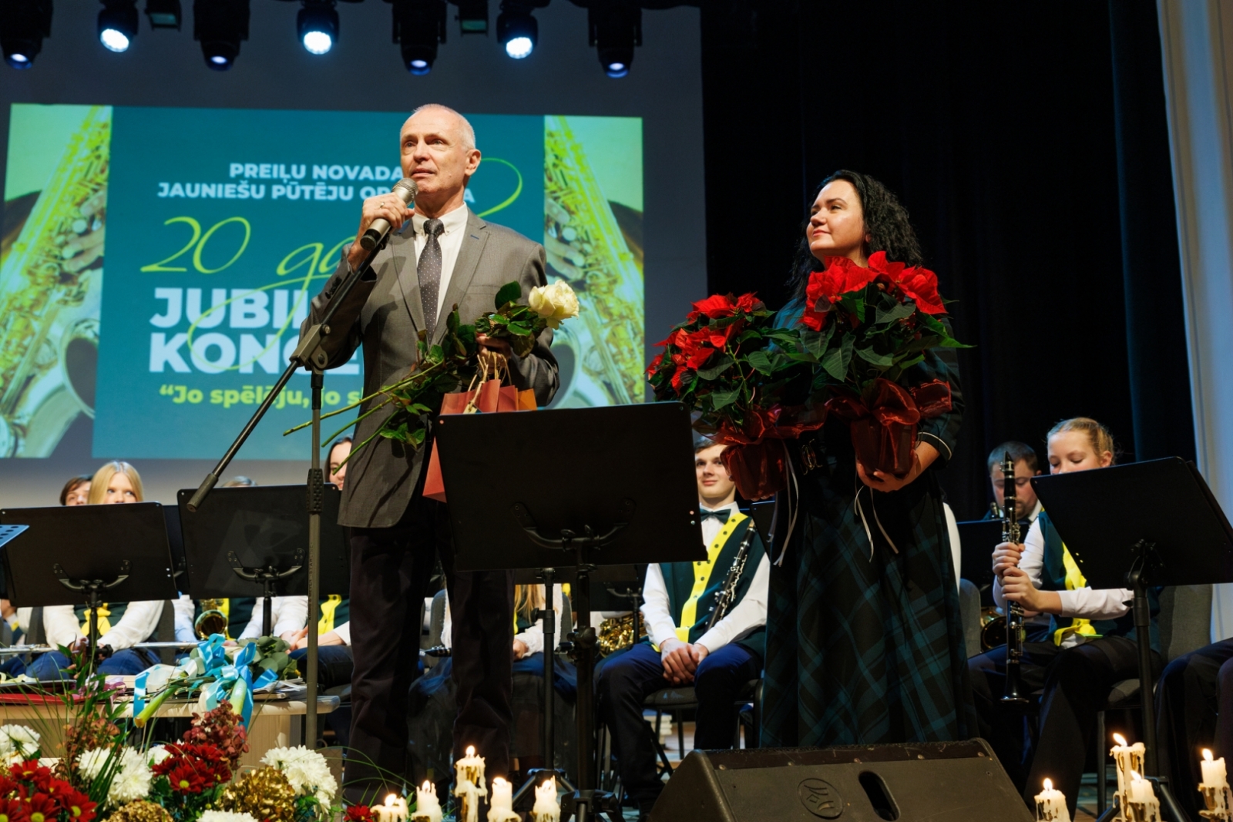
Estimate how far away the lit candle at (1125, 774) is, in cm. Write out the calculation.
Edges: (1122, 735), (1119, 808)
Real size ≈ 15.8 cm
Size in pixels = √((1122 − 1119)² + (808 − 735)²) = 73 px
Focal length ≈ 1130 px
Depth = focal length × real size ÷ size in pixels = 1130 × 15.8 ÷ 73 = 244.6 cm
